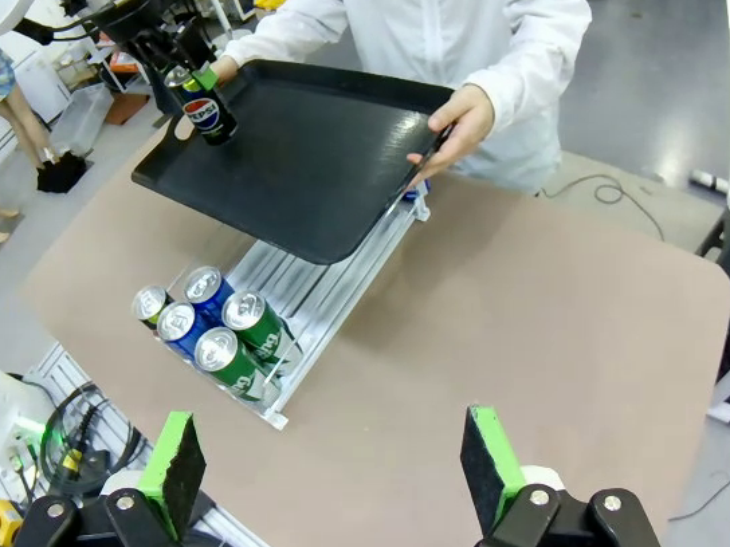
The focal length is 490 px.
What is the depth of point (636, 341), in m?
0.52
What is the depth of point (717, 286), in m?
0.52
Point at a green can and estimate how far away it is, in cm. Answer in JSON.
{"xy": [224, 357], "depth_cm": 49.5}
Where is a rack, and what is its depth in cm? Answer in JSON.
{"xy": [313, 296], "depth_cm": 67.7}
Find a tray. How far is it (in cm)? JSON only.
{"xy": [313, 166], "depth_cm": 58.1}
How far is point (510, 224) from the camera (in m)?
0.67
